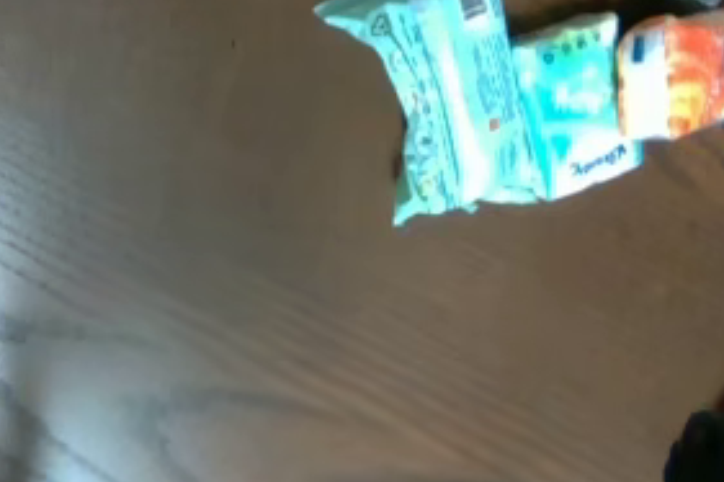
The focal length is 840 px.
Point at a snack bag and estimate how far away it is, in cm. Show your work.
Pixel: (678, 50)
Edge pixels: (679, 18), (684, 134)
Size in the image = sqrt((684 - 679)**2 + (134 - 18)**2) = 116 px
Physical size ~ 5.1 cm
Distance from the camera = focal length * physical size / size in the image = 840 * 5.1 / 116 = 36.9 cm
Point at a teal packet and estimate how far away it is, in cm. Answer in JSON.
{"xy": [421, 11], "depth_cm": 34.5}
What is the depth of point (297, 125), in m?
0.381
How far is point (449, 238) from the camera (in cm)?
40.6
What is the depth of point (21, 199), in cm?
36.4
